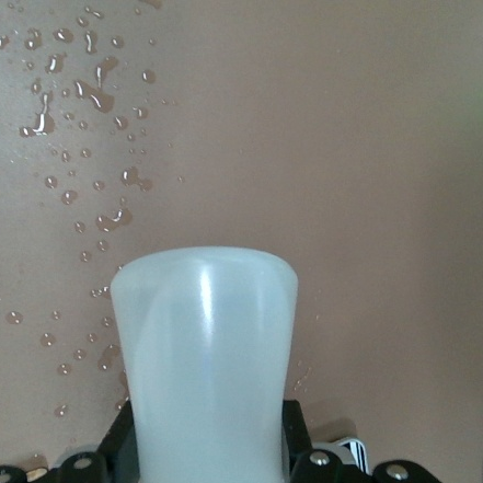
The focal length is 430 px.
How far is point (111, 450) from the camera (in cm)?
12.2
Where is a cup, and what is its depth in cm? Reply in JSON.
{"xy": [205, 312], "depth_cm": 13.6}
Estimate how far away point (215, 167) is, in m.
0.375
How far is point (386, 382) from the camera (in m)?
0.473
